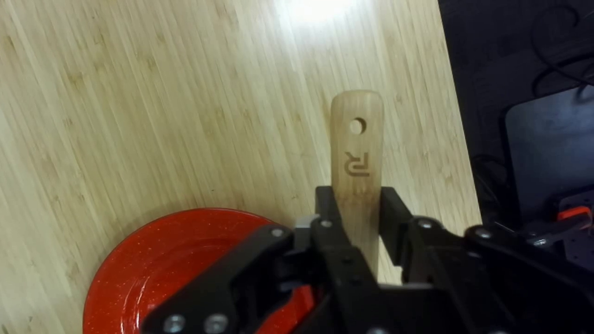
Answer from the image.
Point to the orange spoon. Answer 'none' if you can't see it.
none
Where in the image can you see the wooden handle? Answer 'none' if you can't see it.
(x=357, y=144)
